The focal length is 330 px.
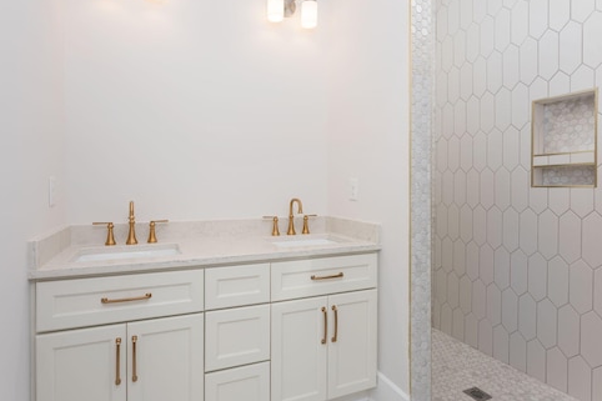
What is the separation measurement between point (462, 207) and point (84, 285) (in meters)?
2.38

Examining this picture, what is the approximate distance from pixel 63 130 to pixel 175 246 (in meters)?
0.82

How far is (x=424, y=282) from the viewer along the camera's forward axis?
166 cm

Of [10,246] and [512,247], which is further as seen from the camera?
[512,247]

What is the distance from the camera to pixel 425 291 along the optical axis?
1.66 metres

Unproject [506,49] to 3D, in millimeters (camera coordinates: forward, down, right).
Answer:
(2148, -951, 1272)

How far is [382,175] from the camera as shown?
1.77 metres

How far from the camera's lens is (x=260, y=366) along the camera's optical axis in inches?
59.5

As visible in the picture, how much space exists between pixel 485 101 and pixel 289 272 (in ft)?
5.83

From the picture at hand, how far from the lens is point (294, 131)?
216cm

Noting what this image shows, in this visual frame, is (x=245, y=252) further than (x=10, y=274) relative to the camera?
Yes

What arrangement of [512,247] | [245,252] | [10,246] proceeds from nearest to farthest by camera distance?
[10,246] → [245,252] → [512,247]

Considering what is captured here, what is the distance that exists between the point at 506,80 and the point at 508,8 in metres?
0.44

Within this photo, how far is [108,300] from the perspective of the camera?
3.96 ft

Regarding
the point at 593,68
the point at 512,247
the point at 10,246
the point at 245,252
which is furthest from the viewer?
the point at 512,247

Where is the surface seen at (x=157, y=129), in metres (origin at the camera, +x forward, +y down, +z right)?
(1.77, -0.40, -0.81)

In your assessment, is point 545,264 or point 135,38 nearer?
point 135,38

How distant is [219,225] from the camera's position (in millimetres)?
1933

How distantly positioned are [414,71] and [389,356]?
4.70 feet

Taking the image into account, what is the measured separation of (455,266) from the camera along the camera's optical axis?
256cm

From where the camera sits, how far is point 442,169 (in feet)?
8.69

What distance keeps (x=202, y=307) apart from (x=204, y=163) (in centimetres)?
87

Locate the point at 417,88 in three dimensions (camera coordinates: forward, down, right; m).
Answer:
(1.59, -0.54, 0.54)
